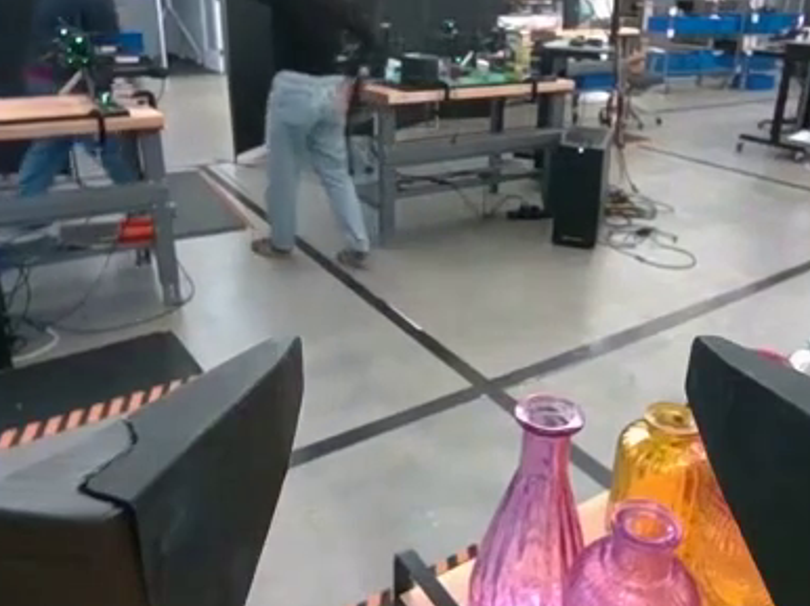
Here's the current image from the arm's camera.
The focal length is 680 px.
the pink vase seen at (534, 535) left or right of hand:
right
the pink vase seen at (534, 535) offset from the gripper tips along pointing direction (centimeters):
18
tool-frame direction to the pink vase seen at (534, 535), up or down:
down
